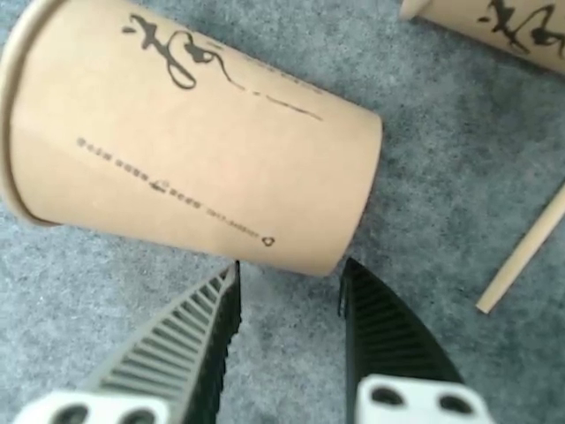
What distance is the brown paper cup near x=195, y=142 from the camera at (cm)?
9.4 cm
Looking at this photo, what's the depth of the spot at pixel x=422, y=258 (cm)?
14.9 cm
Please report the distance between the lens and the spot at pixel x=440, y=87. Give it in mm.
150 mm
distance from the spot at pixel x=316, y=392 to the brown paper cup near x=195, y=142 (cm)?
10.8 cm
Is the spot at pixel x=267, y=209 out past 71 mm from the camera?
Yes
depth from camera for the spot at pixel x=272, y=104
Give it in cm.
9.8 cm
